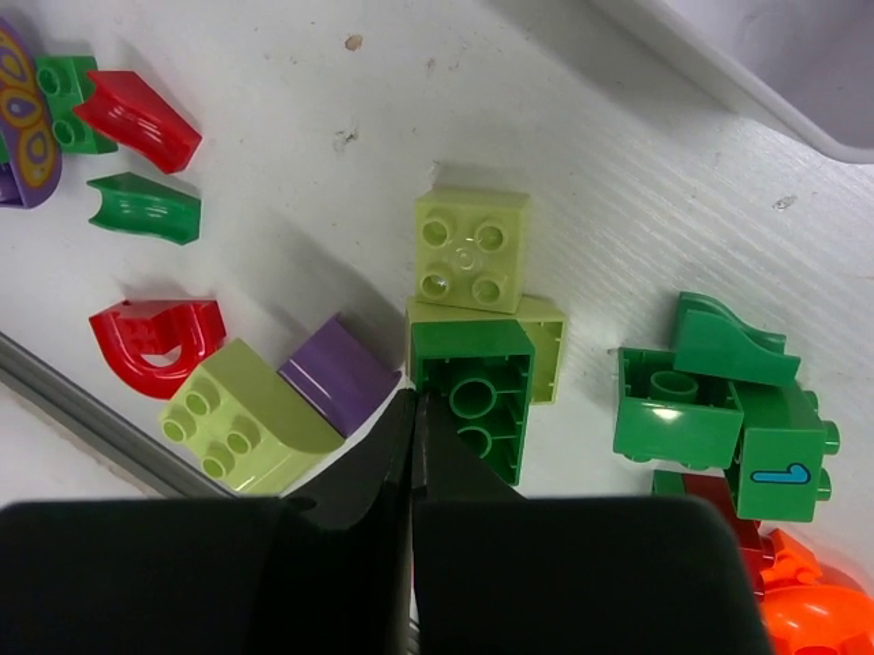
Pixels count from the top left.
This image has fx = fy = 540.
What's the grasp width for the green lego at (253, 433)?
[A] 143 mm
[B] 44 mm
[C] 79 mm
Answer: B
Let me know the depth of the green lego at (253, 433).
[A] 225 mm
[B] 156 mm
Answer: B
